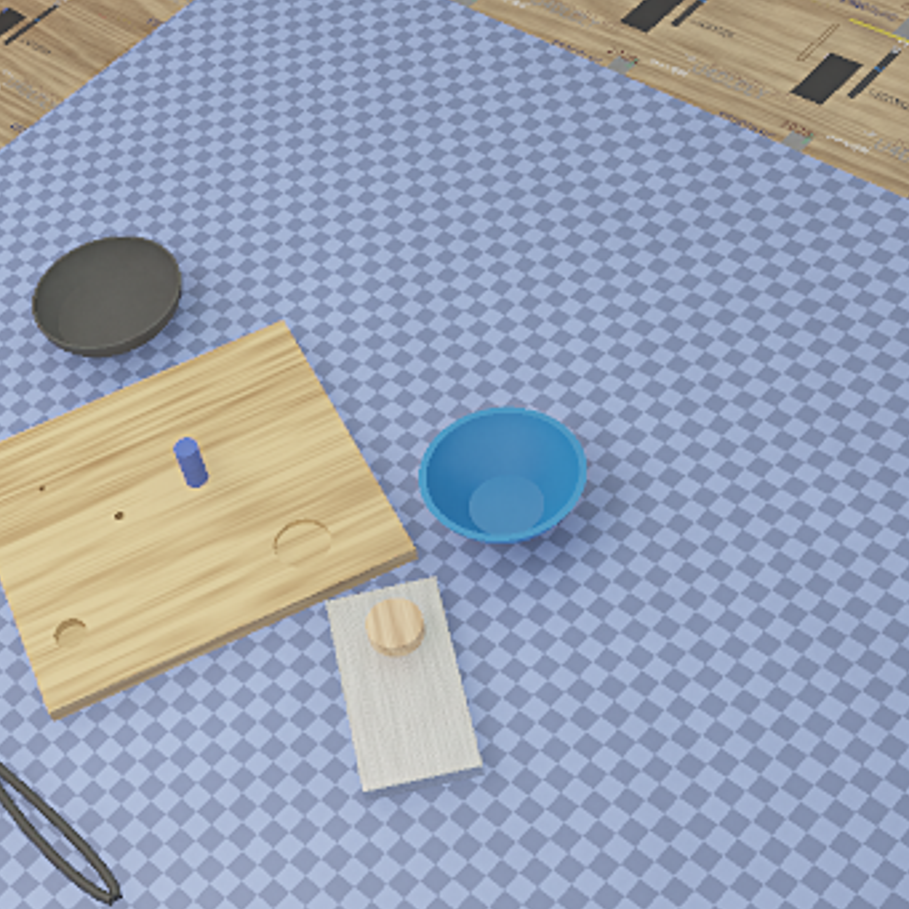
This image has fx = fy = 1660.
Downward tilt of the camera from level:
52 deg
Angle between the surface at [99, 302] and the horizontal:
0 deg
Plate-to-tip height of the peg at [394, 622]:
0.009 m
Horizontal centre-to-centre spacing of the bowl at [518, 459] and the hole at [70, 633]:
0.235 m
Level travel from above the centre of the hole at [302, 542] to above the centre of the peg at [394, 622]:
0.077 m
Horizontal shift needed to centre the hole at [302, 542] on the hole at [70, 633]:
0.129 m
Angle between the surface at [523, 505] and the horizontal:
0 deg
